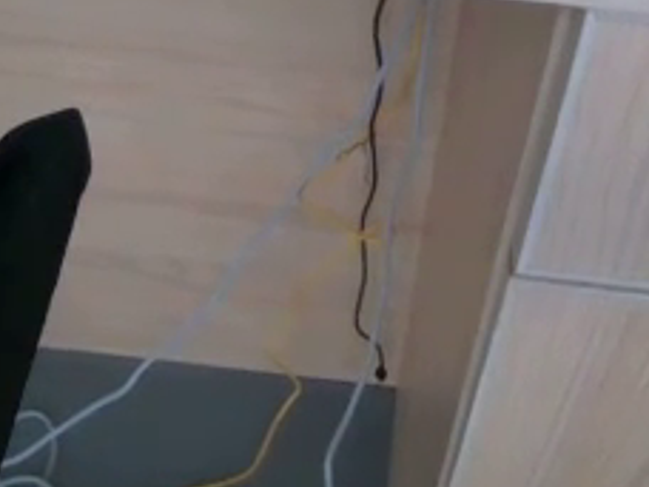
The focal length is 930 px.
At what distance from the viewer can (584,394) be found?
440mm

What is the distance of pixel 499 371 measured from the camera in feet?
1.428

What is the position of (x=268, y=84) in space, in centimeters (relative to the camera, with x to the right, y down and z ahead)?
(-5.1, -15.3, 90.8)

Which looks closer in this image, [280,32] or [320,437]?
[280,32]

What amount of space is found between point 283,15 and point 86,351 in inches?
23.73

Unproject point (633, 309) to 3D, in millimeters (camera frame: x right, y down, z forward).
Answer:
(131, 28, 392)

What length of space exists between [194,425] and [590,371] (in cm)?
83.3

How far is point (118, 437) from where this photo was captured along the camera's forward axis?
1.189m

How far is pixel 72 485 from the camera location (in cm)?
115.4

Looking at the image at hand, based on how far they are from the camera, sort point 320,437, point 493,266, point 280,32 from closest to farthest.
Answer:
point 493,266, point 280,32, point 320,437

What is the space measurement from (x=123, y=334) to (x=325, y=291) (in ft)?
0.942

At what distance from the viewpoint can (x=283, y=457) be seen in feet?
3.831

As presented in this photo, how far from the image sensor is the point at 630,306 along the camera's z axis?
1.285ft

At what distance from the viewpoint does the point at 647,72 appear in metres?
0.305

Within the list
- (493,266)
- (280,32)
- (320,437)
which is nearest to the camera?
(493,266)

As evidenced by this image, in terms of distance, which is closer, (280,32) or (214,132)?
(280,32)

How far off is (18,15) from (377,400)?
0.633 meters

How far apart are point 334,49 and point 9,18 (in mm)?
308

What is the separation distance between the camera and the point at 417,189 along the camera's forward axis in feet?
3.156

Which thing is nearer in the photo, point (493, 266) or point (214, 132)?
point (493, 266)

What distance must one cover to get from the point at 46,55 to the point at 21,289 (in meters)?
0.862

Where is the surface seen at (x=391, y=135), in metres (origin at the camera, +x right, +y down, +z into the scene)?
(0.067, -0.103, 0.902)

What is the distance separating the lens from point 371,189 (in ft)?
3.157
